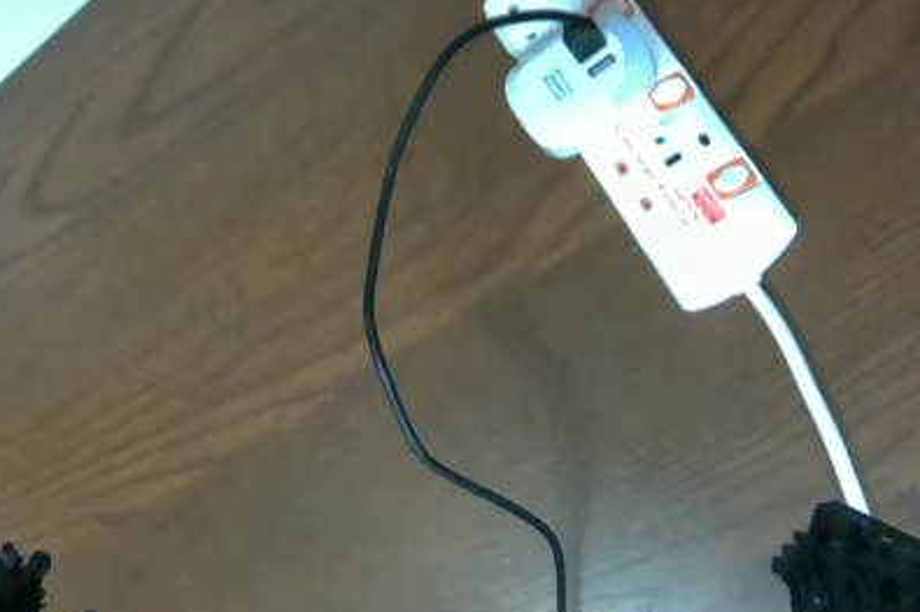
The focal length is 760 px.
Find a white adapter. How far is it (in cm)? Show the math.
Position in the image: (609, 101)
Endpoints: (587, 164), (696, 84)
Apparent span = √((696 - 587)² + (164 - 84)²) = 135 px
Actual span ≈ 6.6 cm
Depth = focal length × actual span / apparent span = 760 × 6.6 / 135 = 37.2 cm
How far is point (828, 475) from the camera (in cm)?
36.8
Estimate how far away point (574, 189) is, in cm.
42.3
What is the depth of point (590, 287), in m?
0.416
